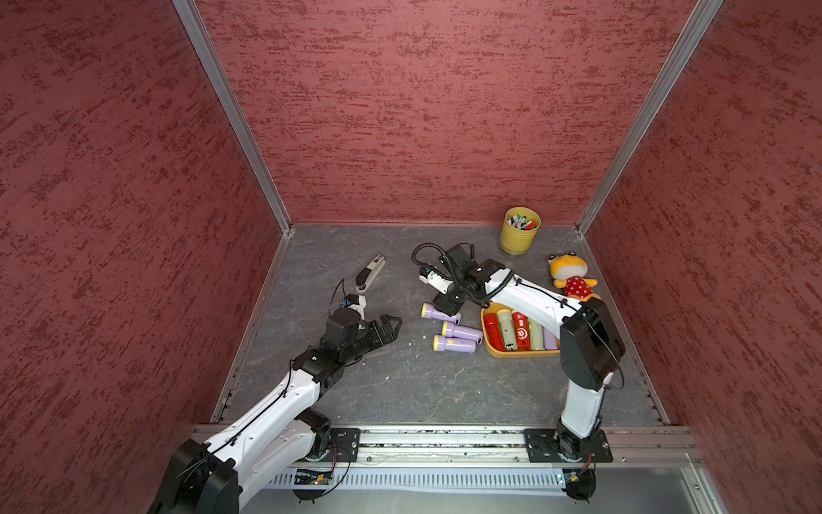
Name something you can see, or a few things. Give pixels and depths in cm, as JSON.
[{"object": "grey white stapler", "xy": [376, 265], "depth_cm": 106.7}, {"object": "yellow-green pen cup", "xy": [519, 227], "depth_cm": 105.0}]
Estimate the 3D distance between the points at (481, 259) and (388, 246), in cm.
34.9
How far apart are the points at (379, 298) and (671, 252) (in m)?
0.847
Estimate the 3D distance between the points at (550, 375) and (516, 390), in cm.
11.3
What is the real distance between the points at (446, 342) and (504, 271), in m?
0.342
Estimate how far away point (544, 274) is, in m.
1.095
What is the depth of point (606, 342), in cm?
51.9
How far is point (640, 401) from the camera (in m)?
0.830
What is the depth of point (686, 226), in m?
0.792
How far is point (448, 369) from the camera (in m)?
0.879
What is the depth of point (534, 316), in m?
0.564
